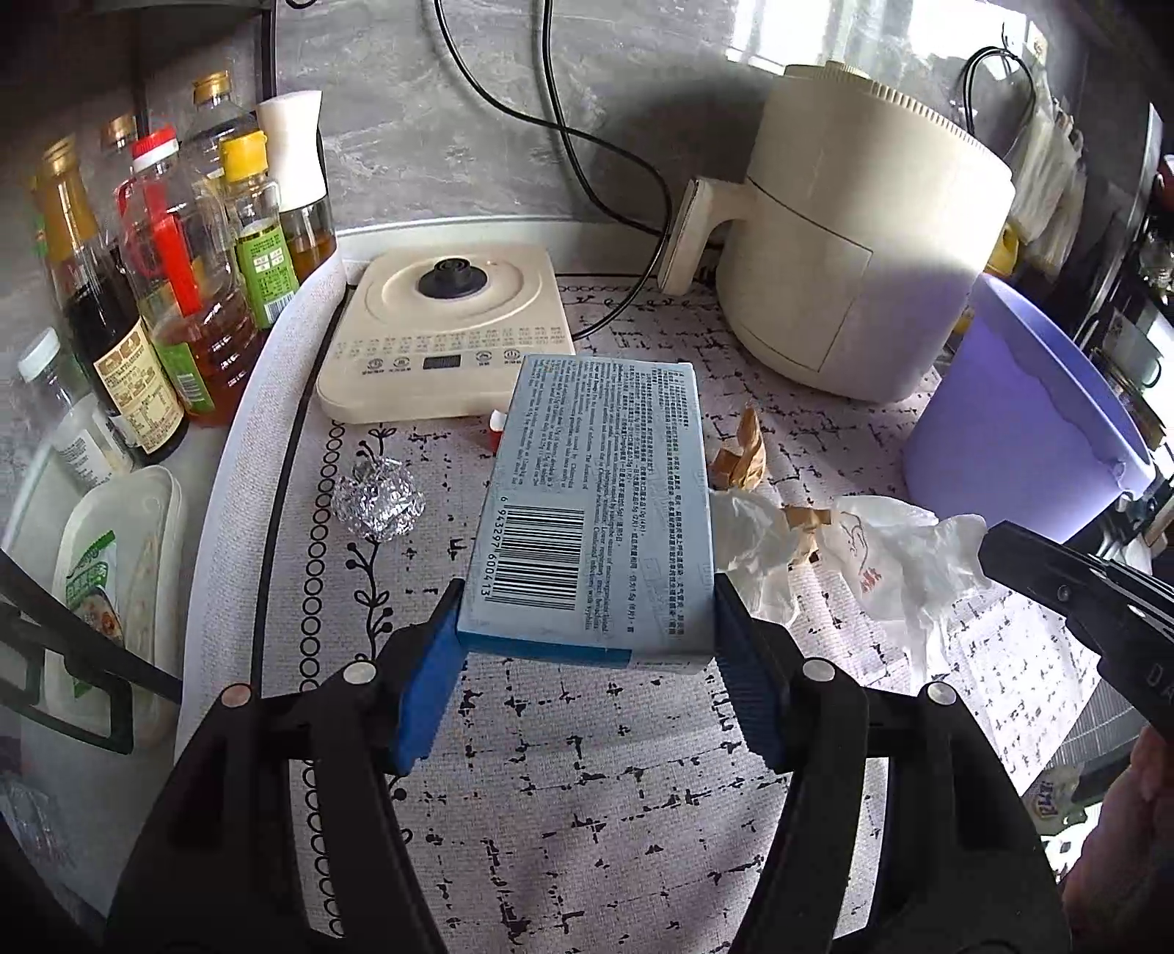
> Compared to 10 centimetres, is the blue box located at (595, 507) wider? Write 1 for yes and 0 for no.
0
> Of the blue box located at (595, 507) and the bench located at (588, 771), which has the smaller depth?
The blue box
